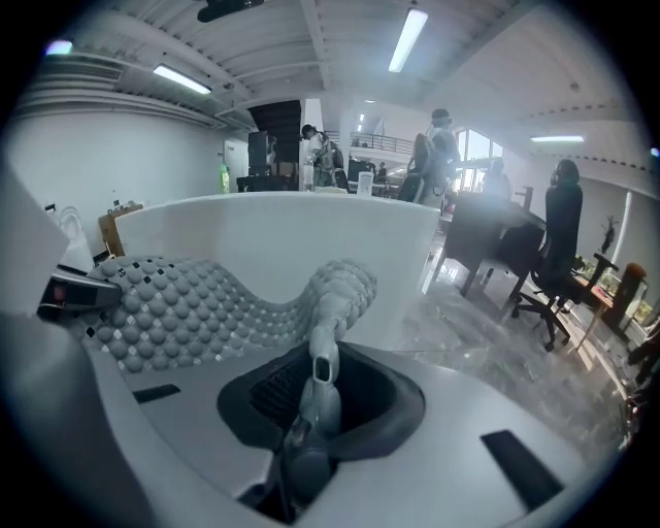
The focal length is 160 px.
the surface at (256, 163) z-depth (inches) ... 118
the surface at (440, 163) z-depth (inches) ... 44
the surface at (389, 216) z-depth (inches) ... 12
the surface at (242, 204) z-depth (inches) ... 12
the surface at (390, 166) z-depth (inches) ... 260
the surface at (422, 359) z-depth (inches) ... 21
